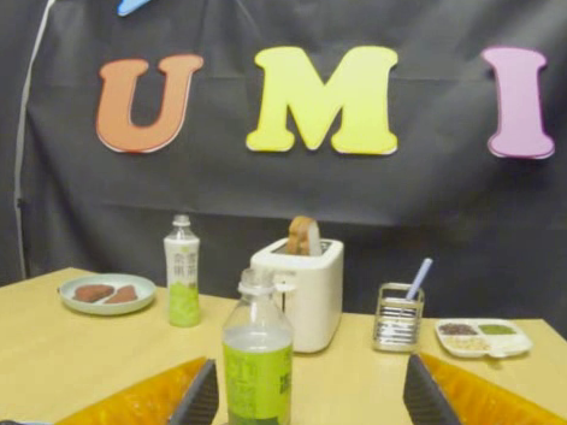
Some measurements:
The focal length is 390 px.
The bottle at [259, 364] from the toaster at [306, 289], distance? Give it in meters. roughly 0.266 m
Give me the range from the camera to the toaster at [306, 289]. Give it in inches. roughly 21.8 in
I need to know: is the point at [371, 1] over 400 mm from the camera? yes
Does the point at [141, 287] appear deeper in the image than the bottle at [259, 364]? yes
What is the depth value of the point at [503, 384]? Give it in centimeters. roughly 41.5 cm
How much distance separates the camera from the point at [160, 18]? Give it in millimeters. roughly 933 mm
